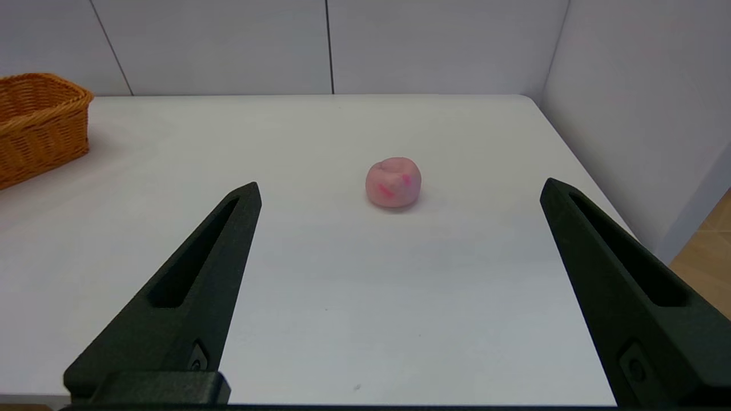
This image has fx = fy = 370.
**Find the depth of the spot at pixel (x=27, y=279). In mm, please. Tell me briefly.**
Relative to the camera, the spot at pixel (x=27, y=279) sits at a depth of 351 mm.

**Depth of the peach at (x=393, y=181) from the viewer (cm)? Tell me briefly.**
The peach at (x=393, y=181) appears at a camera distance of 39.1 cm.

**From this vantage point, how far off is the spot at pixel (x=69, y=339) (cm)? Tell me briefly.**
Along the camera's viewing axis, the spot at pixel (x=69, y=339) is 30.0 cm out.

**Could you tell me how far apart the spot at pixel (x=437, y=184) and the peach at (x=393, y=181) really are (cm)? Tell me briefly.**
The spot at pixel (x=437, y=184) and the peach at (x=393, y=181) sit about 8.8 cm from each other.

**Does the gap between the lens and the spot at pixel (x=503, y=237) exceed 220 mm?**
Yes

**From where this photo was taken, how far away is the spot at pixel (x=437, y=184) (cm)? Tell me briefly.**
Looking through the camera, the spot at pixel (x=437, y=184) is about 45.7 cm away.

